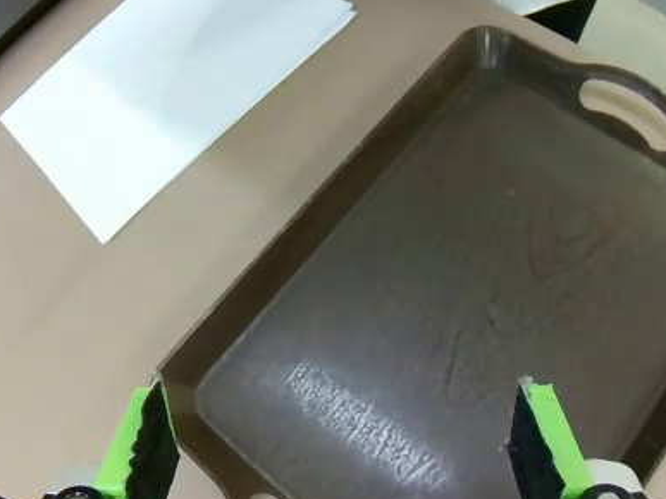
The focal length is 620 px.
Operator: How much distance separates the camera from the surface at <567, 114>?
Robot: approx. 450mm
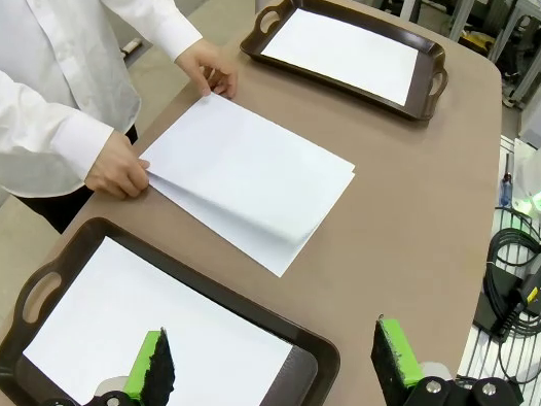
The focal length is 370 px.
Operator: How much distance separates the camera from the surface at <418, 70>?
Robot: approx. 728mm
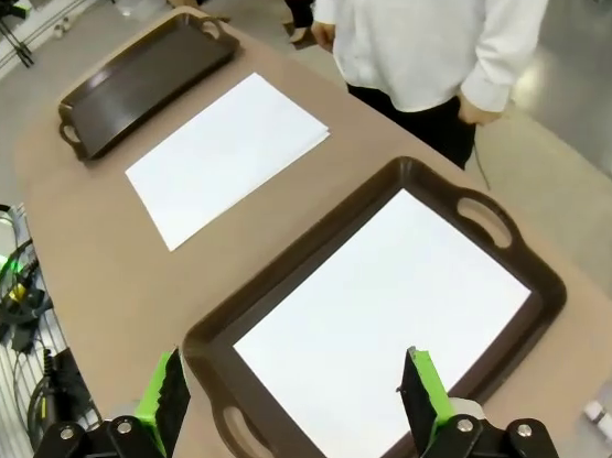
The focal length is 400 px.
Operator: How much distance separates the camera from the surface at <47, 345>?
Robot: approx. 685mm
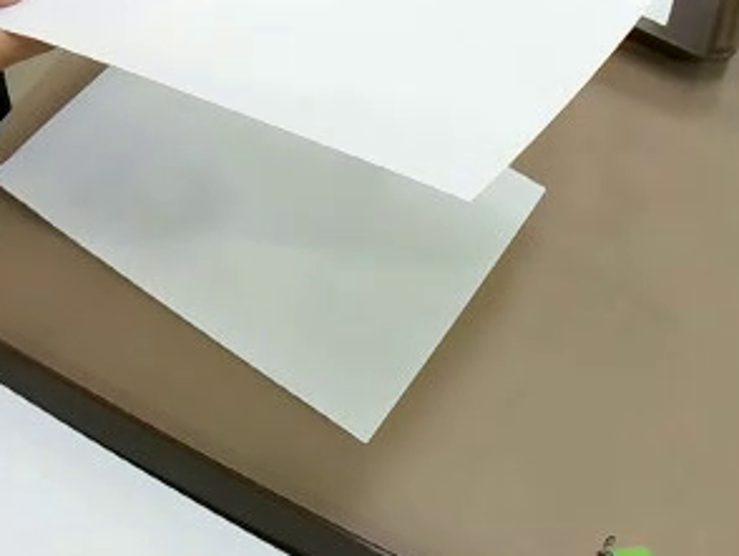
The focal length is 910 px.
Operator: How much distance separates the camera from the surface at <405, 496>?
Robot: approx. 480mm
